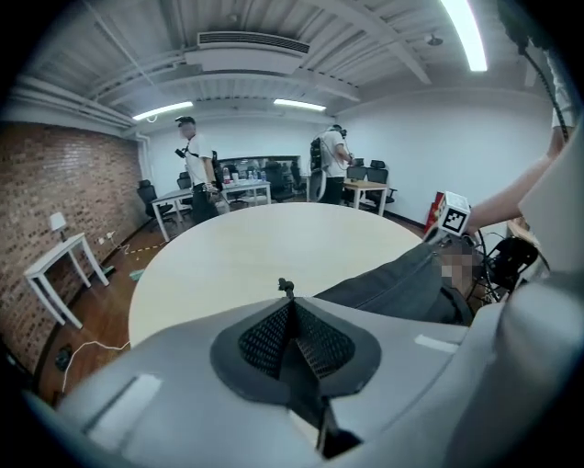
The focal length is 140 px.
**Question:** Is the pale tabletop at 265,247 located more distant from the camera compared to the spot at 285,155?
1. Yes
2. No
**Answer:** 2

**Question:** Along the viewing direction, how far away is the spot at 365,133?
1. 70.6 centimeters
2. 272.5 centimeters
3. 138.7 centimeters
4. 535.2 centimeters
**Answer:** 2

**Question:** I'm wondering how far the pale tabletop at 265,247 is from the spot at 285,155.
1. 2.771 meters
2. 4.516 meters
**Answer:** 2

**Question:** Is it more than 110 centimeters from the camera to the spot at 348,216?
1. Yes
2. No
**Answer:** 2

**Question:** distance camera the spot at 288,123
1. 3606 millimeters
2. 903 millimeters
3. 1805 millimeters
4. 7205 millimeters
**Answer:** 1

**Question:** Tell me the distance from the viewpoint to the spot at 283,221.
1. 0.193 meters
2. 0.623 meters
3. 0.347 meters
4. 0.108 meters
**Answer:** 2

